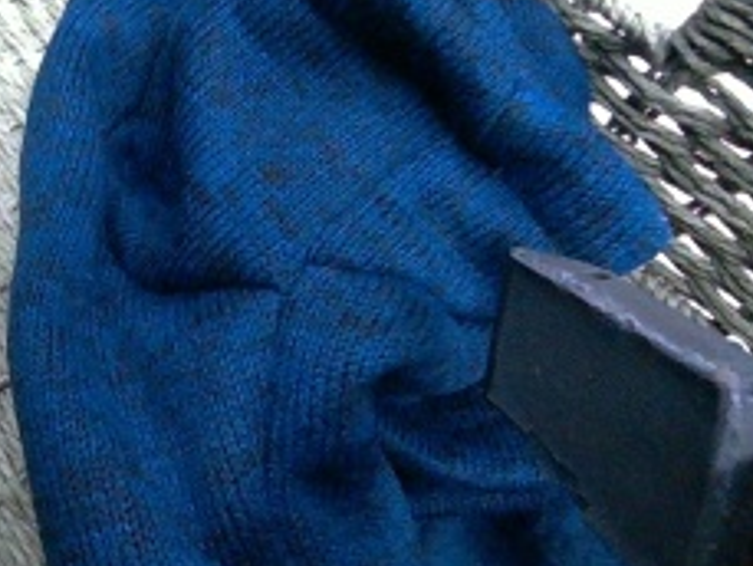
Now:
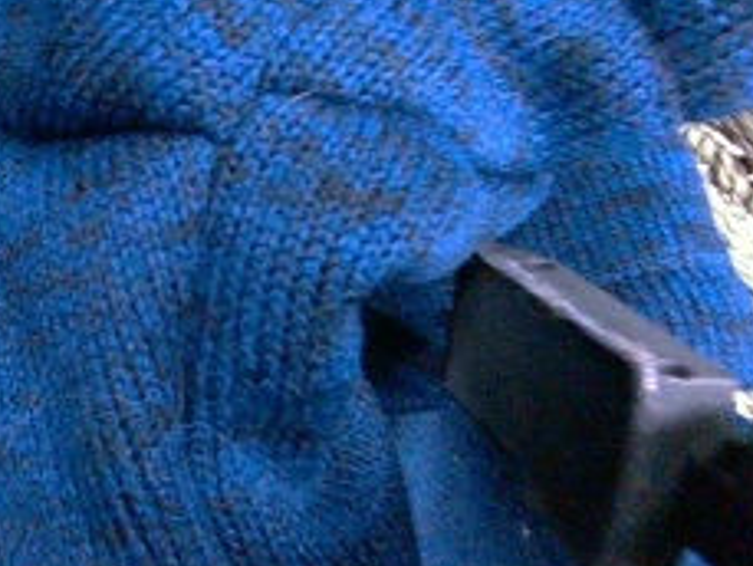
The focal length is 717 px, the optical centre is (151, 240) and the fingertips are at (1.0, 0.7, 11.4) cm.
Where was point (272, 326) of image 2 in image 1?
[317, 400]
